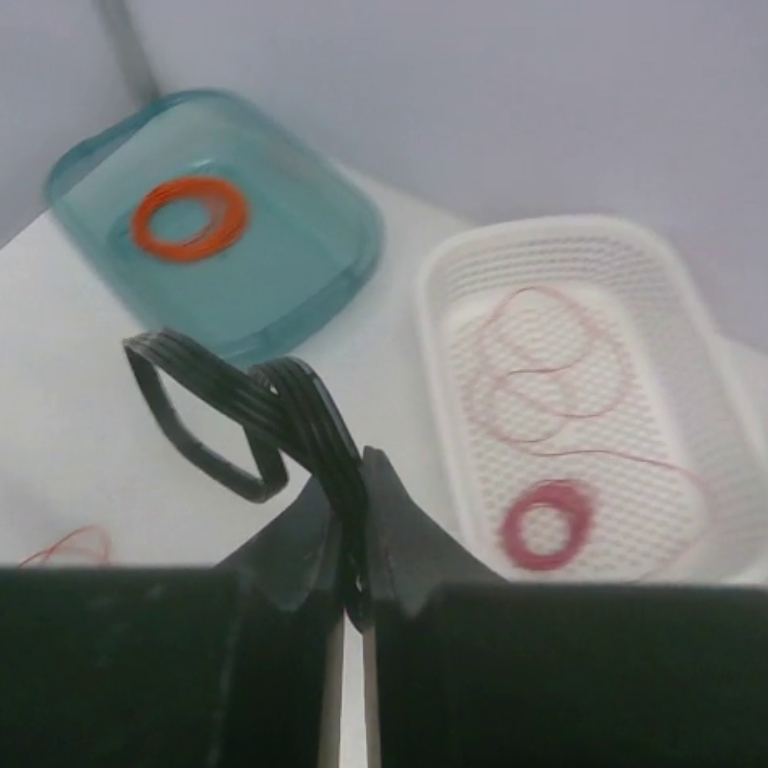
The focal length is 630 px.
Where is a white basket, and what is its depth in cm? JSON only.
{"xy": [699, 517], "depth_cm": 53.0}
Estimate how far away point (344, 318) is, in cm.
66.7
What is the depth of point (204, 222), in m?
0.75
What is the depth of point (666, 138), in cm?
51.1
